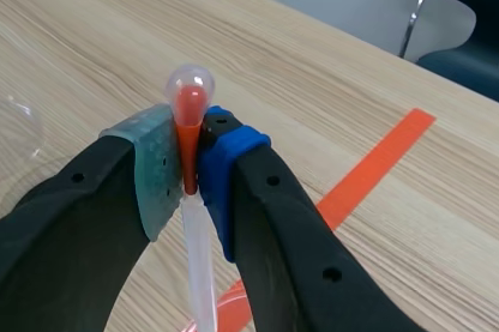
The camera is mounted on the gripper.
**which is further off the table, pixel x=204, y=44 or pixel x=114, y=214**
It's pixel x=114, y=214.

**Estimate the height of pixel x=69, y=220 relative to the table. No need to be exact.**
It's 18 cm up.

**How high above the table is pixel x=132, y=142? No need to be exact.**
Its height is 17 cm.

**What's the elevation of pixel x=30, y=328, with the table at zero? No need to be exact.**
Its height is 17 cm.

